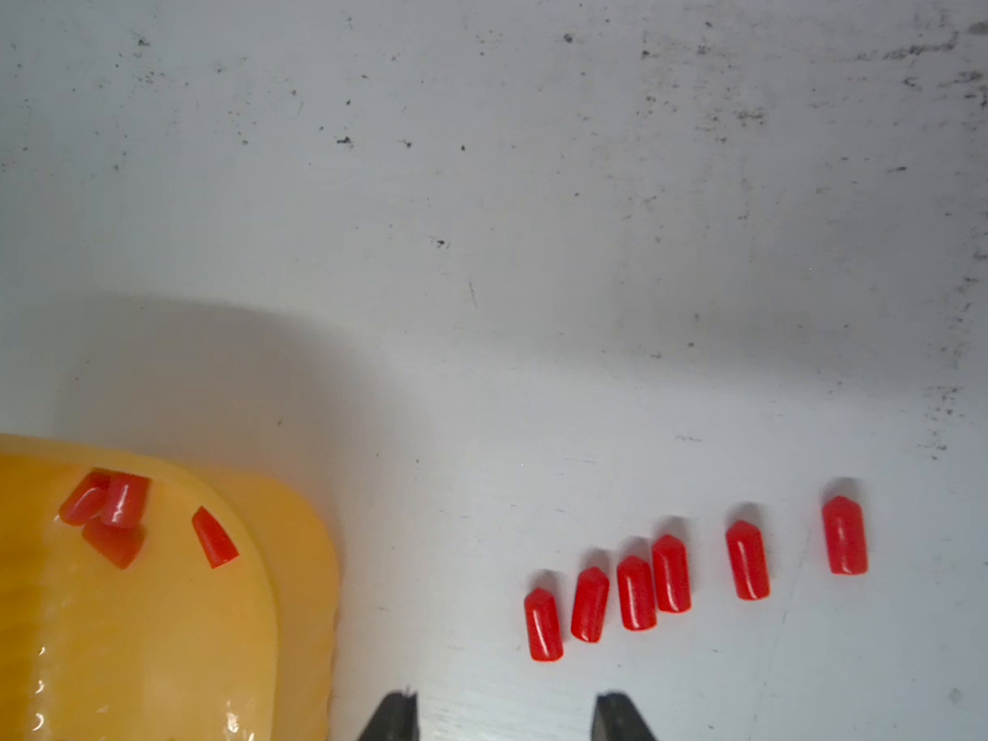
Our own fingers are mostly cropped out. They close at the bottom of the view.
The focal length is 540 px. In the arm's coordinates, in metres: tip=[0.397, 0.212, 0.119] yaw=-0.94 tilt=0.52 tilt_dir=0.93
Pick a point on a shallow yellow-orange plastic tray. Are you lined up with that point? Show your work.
Shallow yellow-orange plastic tray: at (11, 651)
Spot straight below the gripper: (544, 570)
Error right in the image: about -0.228 m
Error up in the image: about -0.039 m
Image right, in the arm's axes = (cos(yaw), sin(yaw)) = (cos(-0.94), sin(-0.94)) = (0.590, -0.808)
Image up, in the arm's axes = (-sin(yaw), cos(yaw)) = (0.808, 0.590)
Move = error right * image right + error up * image up = -0.228 * (0.590, -0.808) + (-0.039) * (0.808, 0.590) = (-0.166, 0.161) m
Goal = tip + move = (0.397, 0.212) + (-0.166, 0.161) = (0.231, 0.373) m
Length of the move = sqrt((-0.166)^2 + 0.161^2) = 0.231 m
Lined up (within 0.02 m)? 0.231 >= 0.02, so no
